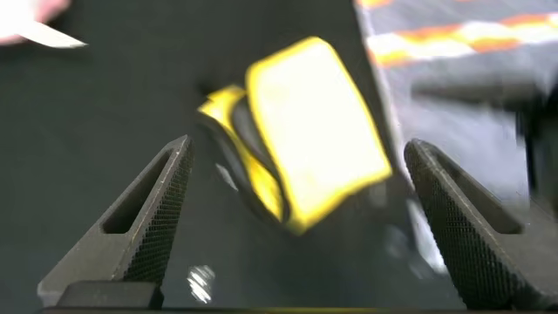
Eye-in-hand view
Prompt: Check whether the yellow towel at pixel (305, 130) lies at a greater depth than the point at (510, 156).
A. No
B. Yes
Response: A.

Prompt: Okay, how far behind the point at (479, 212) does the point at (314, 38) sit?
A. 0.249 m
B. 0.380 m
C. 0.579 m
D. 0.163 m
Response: A.

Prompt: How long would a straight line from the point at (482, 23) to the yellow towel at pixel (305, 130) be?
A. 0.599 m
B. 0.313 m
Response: B.

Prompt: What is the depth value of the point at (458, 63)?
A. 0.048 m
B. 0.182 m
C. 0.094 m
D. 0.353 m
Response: D.

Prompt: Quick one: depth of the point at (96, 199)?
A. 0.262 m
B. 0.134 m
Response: A.

